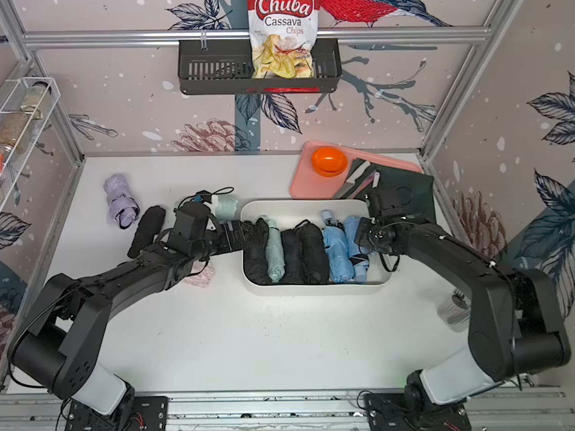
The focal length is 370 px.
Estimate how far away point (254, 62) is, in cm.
89.9
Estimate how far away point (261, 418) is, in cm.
75.5
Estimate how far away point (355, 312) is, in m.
0.893
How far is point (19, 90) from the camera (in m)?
0.903
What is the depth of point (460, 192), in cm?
111.0
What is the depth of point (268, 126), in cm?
121.1
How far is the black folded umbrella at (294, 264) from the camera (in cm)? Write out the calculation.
Real size ≈ 9.6 cm
Edges: (294, 245), (294, 283)
Apparent size = 283 − 245 = 38 px
Distance = focal length × real size / apparent size = 370 × 9.6 / 38 = 93.5 cm
